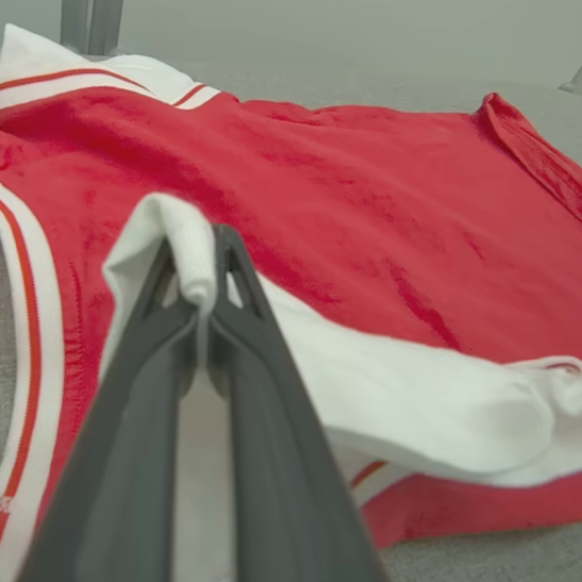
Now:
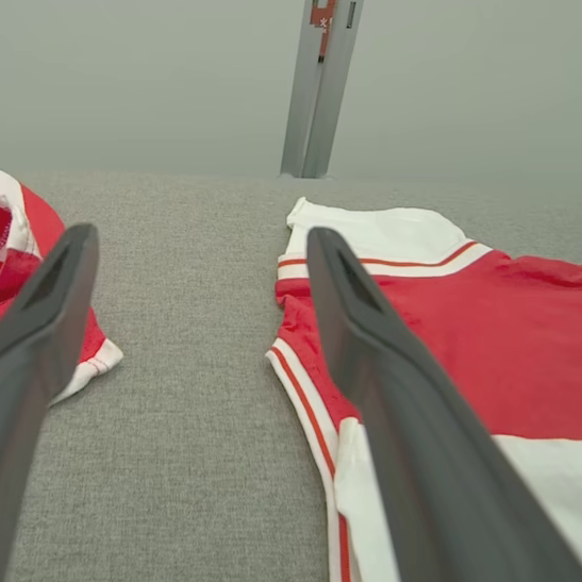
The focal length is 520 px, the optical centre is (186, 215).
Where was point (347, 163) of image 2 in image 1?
[137, 37]
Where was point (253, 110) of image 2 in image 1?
out of view
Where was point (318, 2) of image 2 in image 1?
out of view
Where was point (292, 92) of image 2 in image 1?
out of view
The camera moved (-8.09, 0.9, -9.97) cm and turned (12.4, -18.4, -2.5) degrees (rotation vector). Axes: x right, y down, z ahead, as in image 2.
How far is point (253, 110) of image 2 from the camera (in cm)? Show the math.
Match in image 1: out of view, so can't triangulate
Depth by eye ≈ 78.0 cm
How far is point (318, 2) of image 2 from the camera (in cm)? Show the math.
Match in image 1: out of view, so can't triangulate
Depth by eye ≈ 71.2 cm
